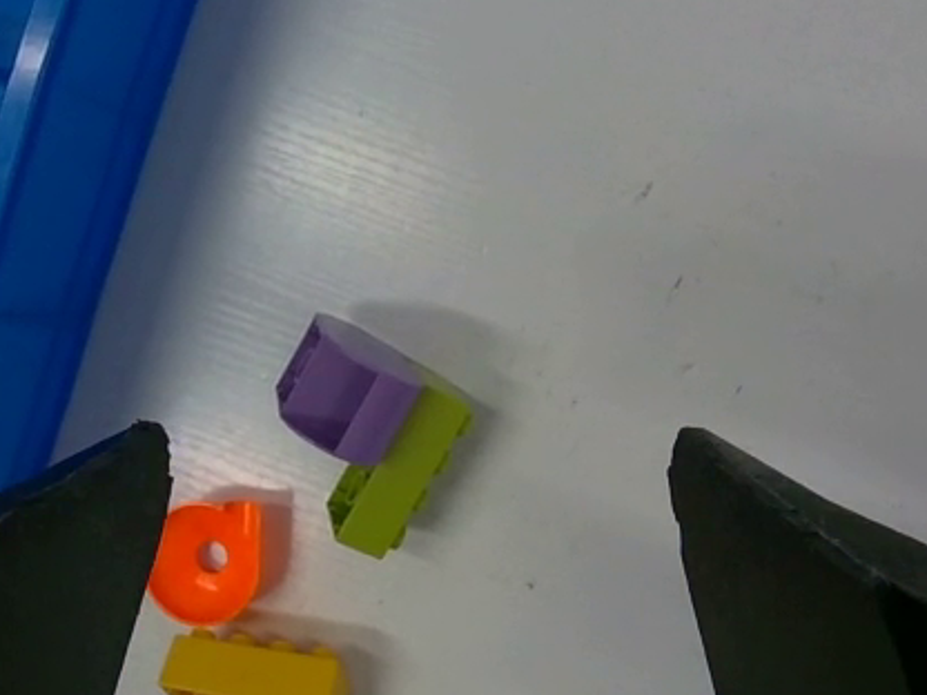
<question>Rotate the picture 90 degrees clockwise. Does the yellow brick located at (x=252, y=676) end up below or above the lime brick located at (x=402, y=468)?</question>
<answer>above</answer>
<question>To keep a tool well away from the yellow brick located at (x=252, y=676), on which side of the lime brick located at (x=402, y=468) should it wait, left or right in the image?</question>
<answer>right</answer>
